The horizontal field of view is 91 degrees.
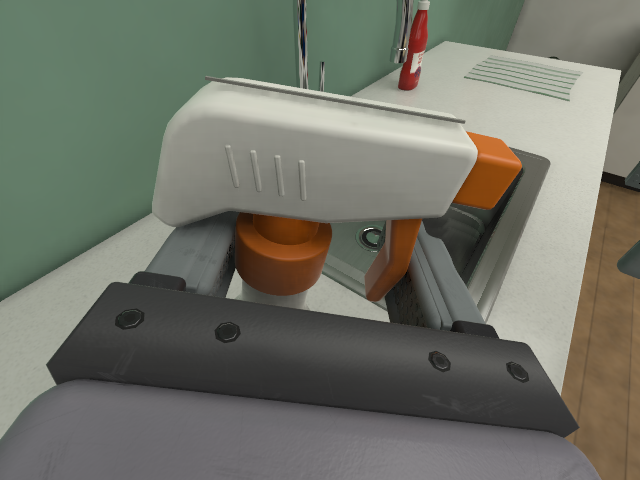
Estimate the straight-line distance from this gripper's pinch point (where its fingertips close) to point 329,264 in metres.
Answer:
0.313

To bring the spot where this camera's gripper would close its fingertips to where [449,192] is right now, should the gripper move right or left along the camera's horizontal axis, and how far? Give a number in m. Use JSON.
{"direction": "right", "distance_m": 0.034}

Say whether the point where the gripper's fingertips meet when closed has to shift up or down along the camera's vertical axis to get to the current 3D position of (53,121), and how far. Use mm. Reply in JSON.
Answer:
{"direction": "up", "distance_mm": 130}

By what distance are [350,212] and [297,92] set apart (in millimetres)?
34

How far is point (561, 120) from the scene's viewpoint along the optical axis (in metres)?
0.802

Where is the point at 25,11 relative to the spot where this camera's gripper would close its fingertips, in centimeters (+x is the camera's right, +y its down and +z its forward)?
(-30.5, -22.2, 17.3)

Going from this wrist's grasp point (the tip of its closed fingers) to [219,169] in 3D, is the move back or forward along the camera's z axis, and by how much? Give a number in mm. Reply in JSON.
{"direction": "back", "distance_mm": 73}

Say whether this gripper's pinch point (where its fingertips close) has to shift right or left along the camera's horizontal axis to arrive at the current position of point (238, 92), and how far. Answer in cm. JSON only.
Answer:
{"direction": "left", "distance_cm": 1.9}

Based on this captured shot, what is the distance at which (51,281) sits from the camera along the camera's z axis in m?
0.441

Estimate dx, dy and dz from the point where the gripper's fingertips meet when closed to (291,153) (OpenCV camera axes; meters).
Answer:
(-0.006, -0.006, -0.077)

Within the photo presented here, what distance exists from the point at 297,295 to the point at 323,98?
0.069 metres

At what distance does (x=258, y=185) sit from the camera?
8.2 centimetres

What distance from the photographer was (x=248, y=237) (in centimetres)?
9.9

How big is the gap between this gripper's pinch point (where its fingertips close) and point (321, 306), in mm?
280

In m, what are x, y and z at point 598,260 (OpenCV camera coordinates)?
(1.485, 0.109, 1.673)

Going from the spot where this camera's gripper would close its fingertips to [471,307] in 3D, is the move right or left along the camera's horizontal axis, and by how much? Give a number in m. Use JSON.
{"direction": "right", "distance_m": 0.047}

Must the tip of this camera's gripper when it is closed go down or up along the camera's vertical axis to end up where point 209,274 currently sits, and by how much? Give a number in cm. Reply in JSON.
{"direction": "down", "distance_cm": 2.4}

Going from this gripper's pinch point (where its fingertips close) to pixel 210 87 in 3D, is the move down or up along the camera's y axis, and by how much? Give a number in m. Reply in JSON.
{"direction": "up", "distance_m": 0.024}

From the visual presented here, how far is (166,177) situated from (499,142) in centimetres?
9.1

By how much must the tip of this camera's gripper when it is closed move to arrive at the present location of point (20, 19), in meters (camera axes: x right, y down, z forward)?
(-0.309, -0.214, 0.172)
